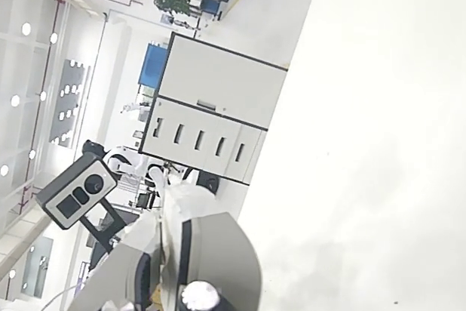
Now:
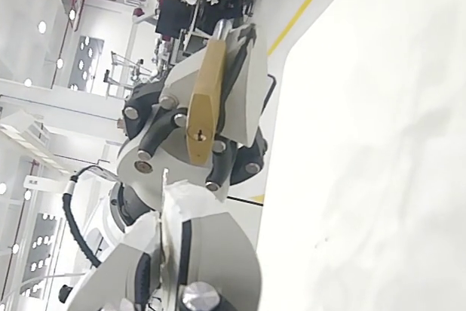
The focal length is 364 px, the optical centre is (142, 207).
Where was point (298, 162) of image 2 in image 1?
[333, 48]
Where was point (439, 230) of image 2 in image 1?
[442, 182]
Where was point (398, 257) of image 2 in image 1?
[391, 196]
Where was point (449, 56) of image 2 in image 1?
out of view
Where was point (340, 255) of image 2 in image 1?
[339, 174]
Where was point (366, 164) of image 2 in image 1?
[398, 74]
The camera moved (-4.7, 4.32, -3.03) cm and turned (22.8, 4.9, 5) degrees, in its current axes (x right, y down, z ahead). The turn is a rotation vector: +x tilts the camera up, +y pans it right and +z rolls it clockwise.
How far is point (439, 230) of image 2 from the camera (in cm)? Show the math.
Match in image 1: (442, 182)
Lens distortion: too large to triangulate
Depth ≈ 26.1 cm
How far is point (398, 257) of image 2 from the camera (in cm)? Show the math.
Match in image 1: (391, 196)
Lens distortion: small
Corrected for the turn = (391, 196) rotated by (-22.8, -4.9, -5) degrees = (364, 322)
Disparity in y = 322 - 257 = 65 px
Pixels from centre = 322 - 207 = 115 px
Depth = (focal length · move down - pixels from centre · move ahead) / disparity = (364 · 4.32 - 115 · (-3.03)) / 65 = (1572.48 - (-348.45)) / 65 = 1920.93 / 65 = 29.6 cm
